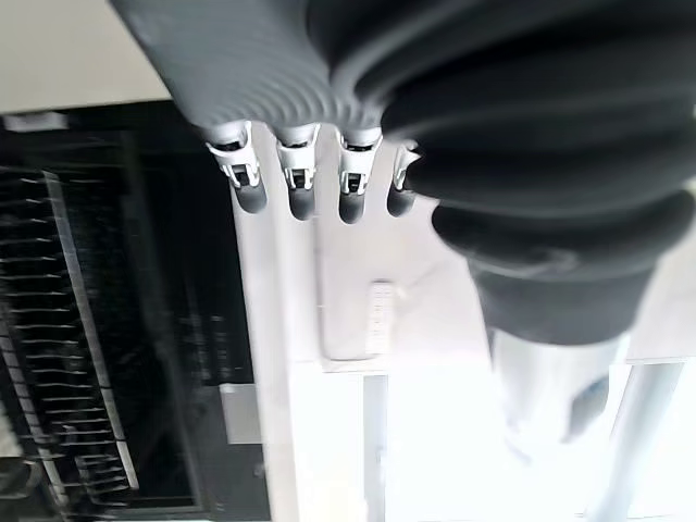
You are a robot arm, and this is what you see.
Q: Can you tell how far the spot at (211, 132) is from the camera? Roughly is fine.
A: about 10 cm
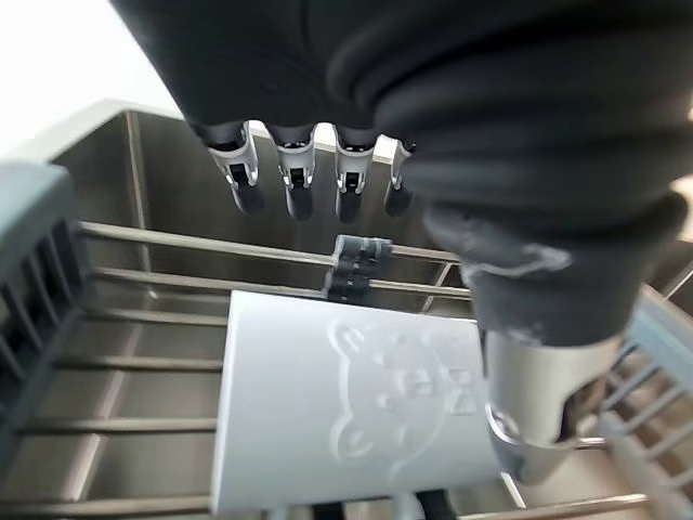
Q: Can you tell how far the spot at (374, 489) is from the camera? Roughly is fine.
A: about 12 cm
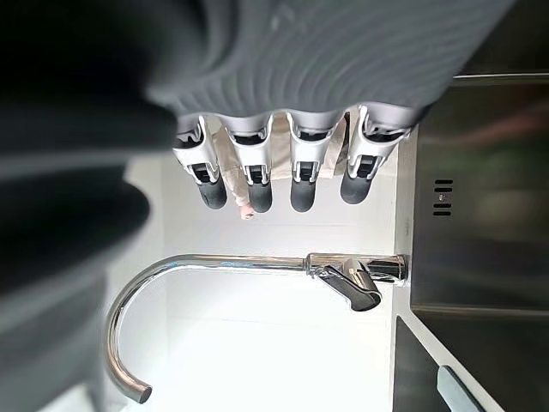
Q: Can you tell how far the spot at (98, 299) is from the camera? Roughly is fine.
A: about 7 cm
